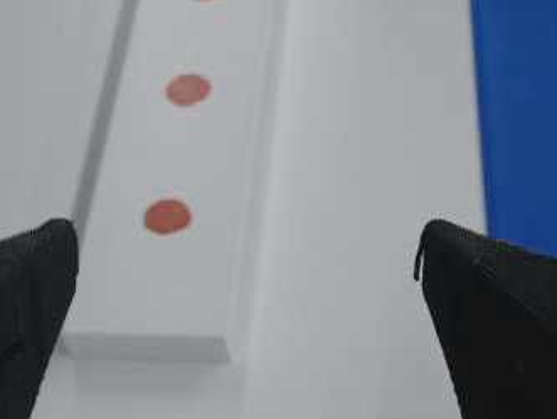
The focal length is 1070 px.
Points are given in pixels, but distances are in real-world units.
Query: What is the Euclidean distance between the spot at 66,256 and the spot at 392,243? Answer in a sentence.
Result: A straight line from the spot at 66,256 to the spot at 392,243 would be 22.5 cm long.
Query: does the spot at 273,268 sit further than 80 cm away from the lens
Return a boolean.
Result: False
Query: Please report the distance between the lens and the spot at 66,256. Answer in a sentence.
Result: The z-distance from the camera to the spot at 66,256 is 15.9 cm.
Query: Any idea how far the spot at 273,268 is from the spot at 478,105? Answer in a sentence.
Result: The 3D distance between the spot at 273,268 and the spot at 478,105 comes to 10.8 cm.
